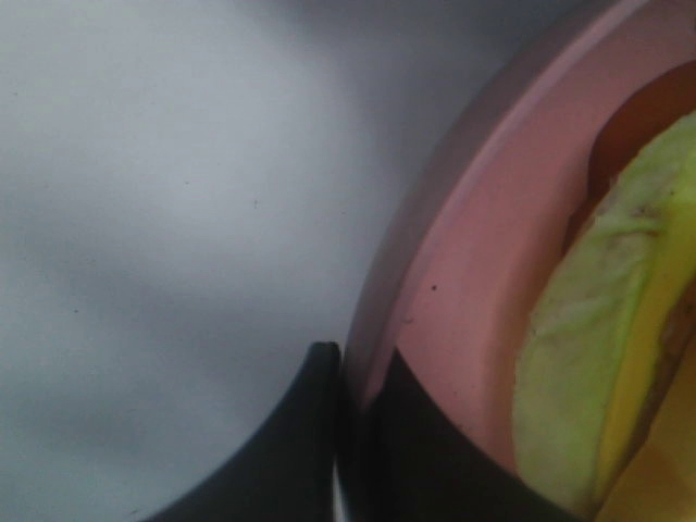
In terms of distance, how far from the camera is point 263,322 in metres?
0.25

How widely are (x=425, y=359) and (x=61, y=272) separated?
16.1cm

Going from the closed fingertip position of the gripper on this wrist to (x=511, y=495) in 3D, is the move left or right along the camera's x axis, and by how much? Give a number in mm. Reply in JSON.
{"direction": "right", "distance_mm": 19}

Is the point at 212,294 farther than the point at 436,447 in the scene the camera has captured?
Yes

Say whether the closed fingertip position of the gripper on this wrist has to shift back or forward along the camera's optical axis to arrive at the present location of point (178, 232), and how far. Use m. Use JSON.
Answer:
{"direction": "forward", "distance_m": 0.105}

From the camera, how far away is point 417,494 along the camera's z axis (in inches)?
2.54

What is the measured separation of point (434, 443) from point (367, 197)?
0.18m

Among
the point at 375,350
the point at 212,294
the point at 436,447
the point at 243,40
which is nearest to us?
the point at 436,447

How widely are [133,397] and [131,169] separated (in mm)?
100

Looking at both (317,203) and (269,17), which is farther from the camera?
(317,203)

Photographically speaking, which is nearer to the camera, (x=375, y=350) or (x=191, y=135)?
(x=375, y=350)

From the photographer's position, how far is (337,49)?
22.8 centimetres

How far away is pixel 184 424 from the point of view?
0.825 ft

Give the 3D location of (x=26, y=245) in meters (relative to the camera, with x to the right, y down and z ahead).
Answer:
(-0.121, 0.002, 0.207)

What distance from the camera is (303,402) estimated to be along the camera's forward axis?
3.49 inches

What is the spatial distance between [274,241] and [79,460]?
0.416 feet

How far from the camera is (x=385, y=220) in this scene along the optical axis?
0.26 meters

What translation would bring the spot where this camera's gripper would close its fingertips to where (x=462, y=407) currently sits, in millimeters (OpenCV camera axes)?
(26, 7, 3)

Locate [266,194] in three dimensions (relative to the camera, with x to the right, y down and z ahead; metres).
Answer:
(-0.035, -0.020, 0.235)

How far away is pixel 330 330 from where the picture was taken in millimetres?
265

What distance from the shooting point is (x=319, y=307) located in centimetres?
25.9

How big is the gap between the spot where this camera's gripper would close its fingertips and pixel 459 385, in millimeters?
25

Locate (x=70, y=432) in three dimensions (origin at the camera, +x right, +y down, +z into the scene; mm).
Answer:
(-118, 82, 234)

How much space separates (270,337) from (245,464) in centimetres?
18.5

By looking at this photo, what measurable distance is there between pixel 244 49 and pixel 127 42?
0.04 metres

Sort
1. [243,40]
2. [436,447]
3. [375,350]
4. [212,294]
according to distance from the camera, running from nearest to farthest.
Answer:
[436,447]
[375,350]
[243,40]
[212,294]

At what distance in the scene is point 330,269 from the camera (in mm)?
255
